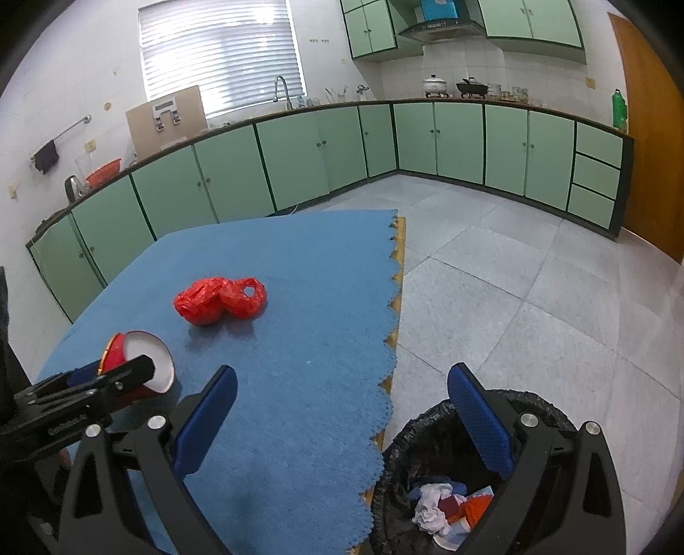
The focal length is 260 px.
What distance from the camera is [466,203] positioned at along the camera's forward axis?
5.336 feet

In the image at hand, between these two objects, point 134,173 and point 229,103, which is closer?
point 134,173

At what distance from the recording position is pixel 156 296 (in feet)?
1.02

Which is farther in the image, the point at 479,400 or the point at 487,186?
the point at 487,186

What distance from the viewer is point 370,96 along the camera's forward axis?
7.613 ft

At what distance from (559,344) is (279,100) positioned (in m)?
2.49

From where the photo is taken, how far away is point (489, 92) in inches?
53.05

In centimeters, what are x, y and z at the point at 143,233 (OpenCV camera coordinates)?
(-120.4, -34.8, 122.4)

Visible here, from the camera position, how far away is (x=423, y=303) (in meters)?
0.94

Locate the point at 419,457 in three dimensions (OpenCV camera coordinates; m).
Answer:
(0.115, 0.251, 0.327)

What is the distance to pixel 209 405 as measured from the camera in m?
0.08

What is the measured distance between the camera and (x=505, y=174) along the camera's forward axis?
5.105ft

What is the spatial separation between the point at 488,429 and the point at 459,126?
7.312 feet

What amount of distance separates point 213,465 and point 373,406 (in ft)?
0.38

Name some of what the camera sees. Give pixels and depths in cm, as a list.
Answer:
- bin [411, 448]: 30.4 cm

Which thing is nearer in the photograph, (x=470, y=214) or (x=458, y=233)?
(x=458, y=233)

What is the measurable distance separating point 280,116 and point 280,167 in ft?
1.26

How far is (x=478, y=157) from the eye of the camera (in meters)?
1.66
